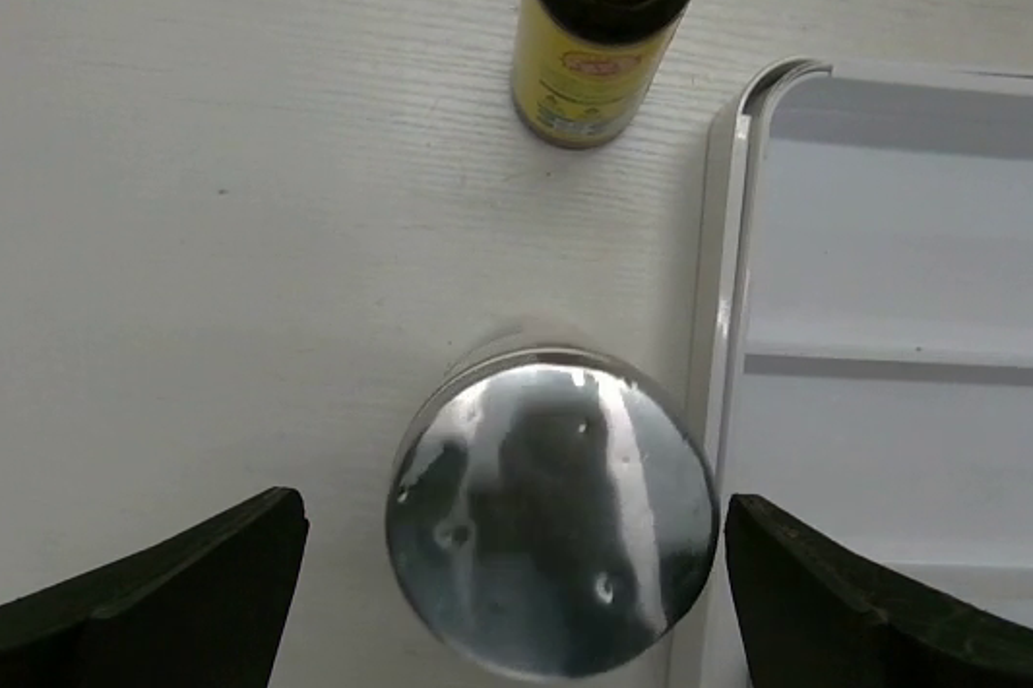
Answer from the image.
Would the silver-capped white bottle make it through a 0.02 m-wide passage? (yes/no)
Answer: No.
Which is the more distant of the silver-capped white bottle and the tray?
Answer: The tray.
